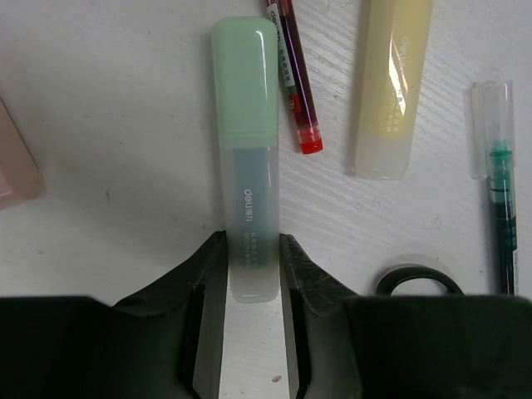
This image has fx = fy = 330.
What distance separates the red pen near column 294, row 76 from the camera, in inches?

The camera is 5.0in from the red pen near column 294, row 76.

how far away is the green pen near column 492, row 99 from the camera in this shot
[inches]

It's about 5.7in away.

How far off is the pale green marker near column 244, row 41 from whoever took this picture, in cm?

Approximately 11.3cm.

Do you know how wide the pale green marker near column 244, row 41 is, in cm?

About 2.3cm.

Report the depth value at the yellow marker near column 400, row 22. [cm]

The yellow marker near column 400, row 22 sits about 12.2cm away.

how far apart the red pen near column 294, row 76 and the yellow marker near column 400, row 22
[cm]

Looks like 4.4cm.

